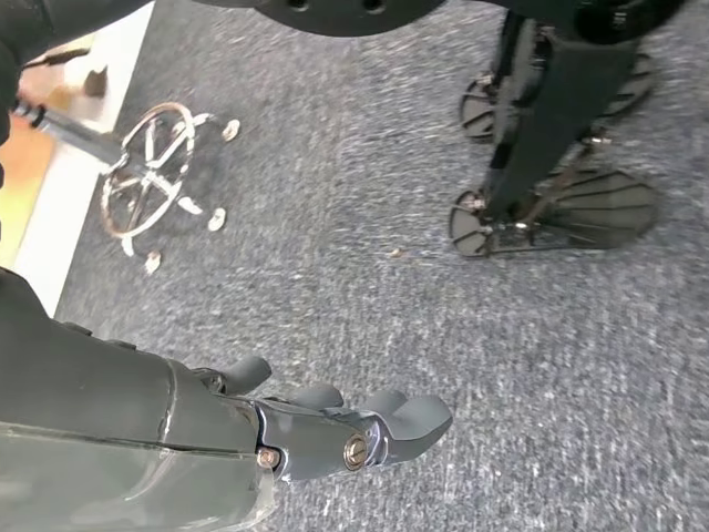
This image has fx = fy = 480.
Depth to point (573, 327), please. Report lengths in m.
Approximately 0.619 m.
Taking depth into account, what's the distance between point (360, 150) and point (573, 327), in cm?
Best guess: 49.1 cm.
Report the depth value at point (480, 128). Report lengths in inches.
The camera is 30.5 in from point (480, 128).
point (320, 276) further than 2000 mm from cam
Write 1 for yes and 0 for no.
0
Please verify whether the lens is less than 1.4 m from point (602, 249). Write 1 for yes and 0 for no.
1
